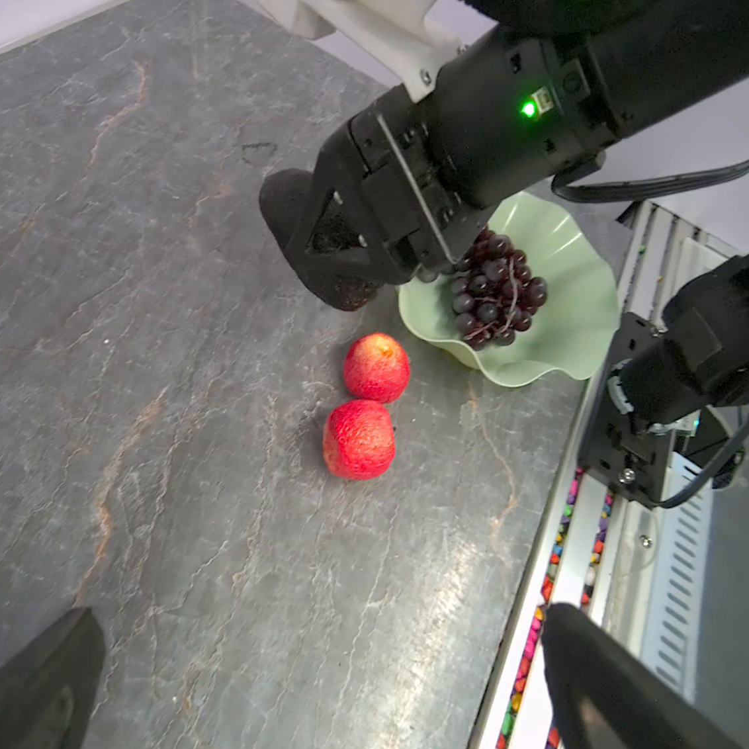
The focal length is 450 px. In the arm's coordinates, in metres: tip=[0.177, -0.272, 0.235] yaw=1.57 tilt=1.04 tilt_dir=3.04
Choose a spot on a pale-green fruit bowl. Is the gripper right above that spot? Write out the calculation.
Pale-green fruit bowl: at (566, 338)
Going straight down, the gripper lands at: (246, 669)
Gap right in the picture ≈ 0.261 m
Gap up in the picture ≈ 0.230 m
Picture right, in the arm's axes = (cos(yaw), sin(yaw)) = (cos(1.57), sin(1.57)) = (0.001, 1.000)
Picture up, in the arm's axes = (-sin(yaw), cos(yaw)) = (-1.000, 0.001)
Move = gap right × picture right + gap up × picture up = 0.261 × (0.001, 1.000) + 0.230 × (-1.000, 0.001) = (-0.230, 0.261) m
Goal = tip + move = (0.177, -0.272) + (-0.230, 0.261) = (-0.053, -0.011) m
Length of the move = √((-0.230)² + 0.261²) = 0.348 m
Lined up (within 0.02 m)? 0.348 ≥ 0.02, so no
